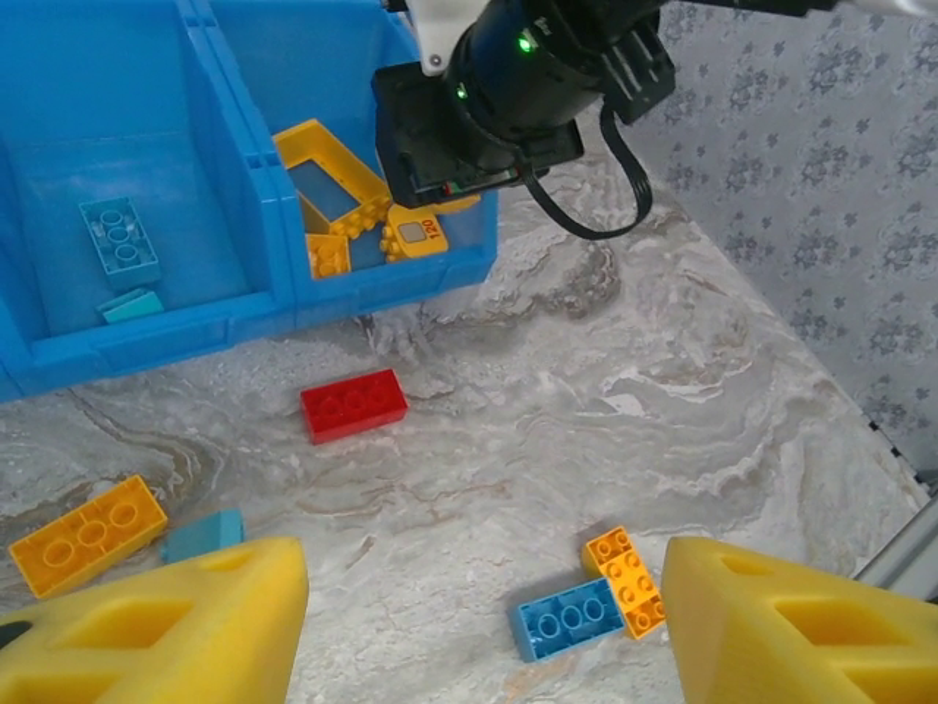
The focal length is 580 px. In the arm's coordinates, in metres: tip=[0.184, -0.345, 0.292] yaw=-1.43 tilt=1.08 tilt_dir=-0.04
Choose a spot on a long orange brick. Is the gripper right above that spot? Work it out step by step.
Long orange brick: at (88, 536)
Going straight down, the gripper lands at: (329, 690)
Gap right in the image ≈ -0.134 m
Gap up in the image ≈ 0.064 m
Image right, in the arm's axes = (cos(yaw), sin(yaw)) = (cos(-1.43), sin(-1.43)) = (0.140, -0.990)
Image up, in the arm's axes = (-sin(yaw), cos(yaw)) = (0.990, 0.140)
Move = gap right × image right + gap up × image up = -0.134 × (0.140, -0.990) + 0.064 × (0.990, 0.140) = (0.045, 0.142) m
Goal = tip + move = (0.184, -0.345) + (0.045, 0.142) = (0.229, -0.203) m
Length of the move = √(0.045² + 0.142²) = 0.149 m
Lined up (within 0.02 m)? 0.149 ≥ 0.02, so no
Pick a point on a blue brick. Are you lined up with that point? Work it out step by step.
Blue brick: at (564, 619)
Going straight down, the gripper lands at: (329, 690)
Gap right in the image ≈ 0.136 m
Gap up in the image ≈ 0.040 m
Image right, in the arm's axes = (cos(yaw), sin(yaw)) = (cos(-1.43), sin(-1.43)) = (0.140, -0.990)
Image up, in the arm's axes = (-sin(yaw), cos(yaw)) = (0.990, 0.140)
Move = gap right × image right + gap up × image up = 0.136 × (0.140, -0.990) + 0.040 × (0.990, 0.140) = (0.059, -0.129) m
Goal = tip + move = (0.184, -0.345) + (0.059, -0.129) = (0.243, -0.474) m
Length of the move = √(0.059² + (-0.129)²) = 0.142 m
Lined up (within 0.02 m)? 0.142 ≥ 0.02, so no
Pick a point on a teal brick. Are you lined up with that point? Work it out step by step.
Teal brick: at (201, 536)
Going straight down, the gripper lands at: (329, 690)
Gap right in the image ≈ -0.078 m
Gap up in the image ≈ 0.065 m
Image right, in the arm's axes = (cos(yaw), sin(yaw)) = (cos(-1.43), sin(-1.43)) = (0.140, -0.990)
Image up, in the arm's axes = (-sin(yaw), cos(yaw)) = (0.990, 0.140)
Move = gap right × image right + gap up × image up = -0.078 × (0.140, -0.990) + 0.065 × (0.990, 0.140) = (0.053, 0.086) m
Goal = tip + move = (0.184, -0.345) + (0.053, 0.086) = (0.237, -0.259) m
Length of the move = √(0.053² + 0.086²) = 0.101 m
Lined up (within 0.02 m)? 0.101 ≥ 0.02, so no
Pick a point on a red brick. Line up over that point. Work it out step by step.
Red brick: at (352, 404)
Going straight down, the gripper lands at: (329, 690)
Gap right in the image ≈ -0.010 m, ignoring height (the point only appears right of the landing spot because of the viewpoint)
Gap up in the image ≈ 0.160 m
Image right, in the arm's axes = (cos(yaw), sin(yaw)) = (cos(-1.43), sin(-1.43)) = (0.140, -0.990)
Image up, in the arm's axes = (-sin(yaw), cos(yaw)) = (0.990, 0.140)
Move = gap right × image right + gap up × image up = -0.010 × (0.140, -0.990) + 0.160 × (0.990, 0.140) = (0.157, 0.032) m
Goal = tip + move = (0.184, -0.345) + (0.157, 0.032) = (0.341, -0.313) m
Length of the move = √(0.157² + 0.032²) = 0.160 m
Lined up already (within 0.02 m)? 0.160 ≥ 0.02, so no
